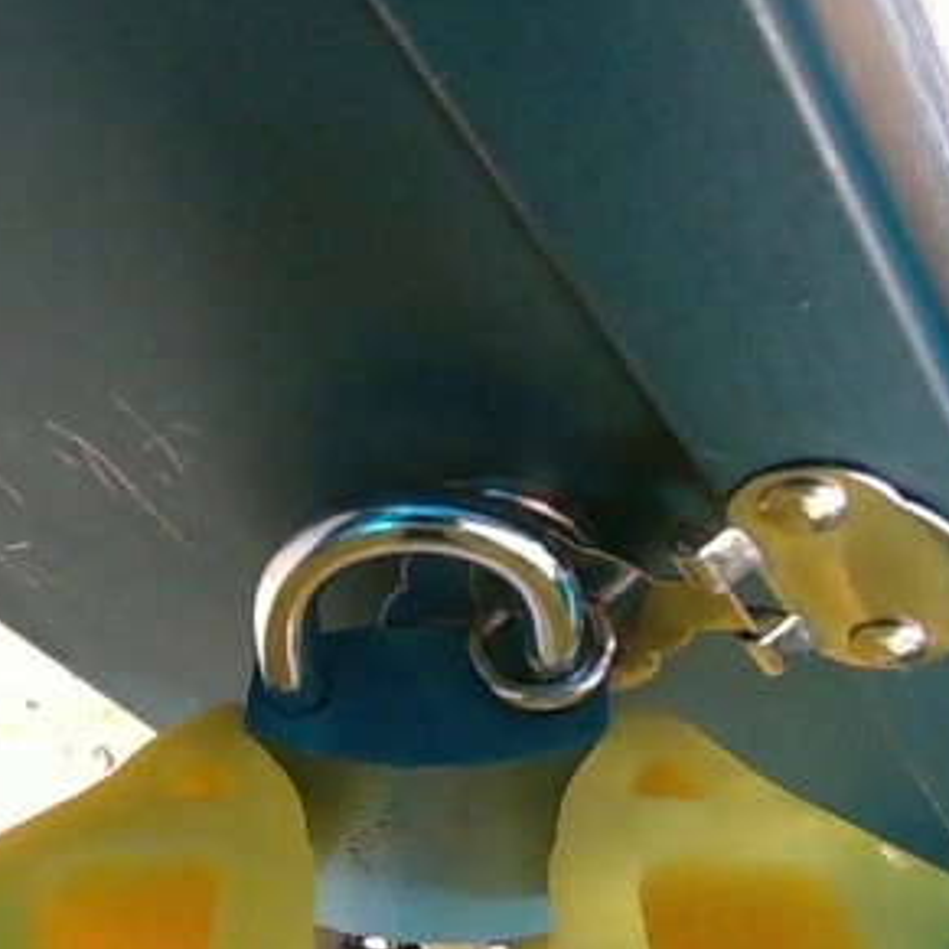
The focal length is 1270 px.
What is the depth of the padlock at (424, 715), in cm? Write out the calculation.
True span ≈ 2.3 cm
Edge pixels: (250, 700), (601, 732)
Span in pixels = √((601 − 250)² + (732 − 700)²) = 352 px
Distance from the camera = focal length × true span / span in pixels = 1270 × 2.3 / 352 = 8.3 cm
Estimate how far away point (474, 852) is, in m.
0.09
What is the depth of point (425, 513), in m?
0.08
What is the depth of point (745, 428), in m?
0.07
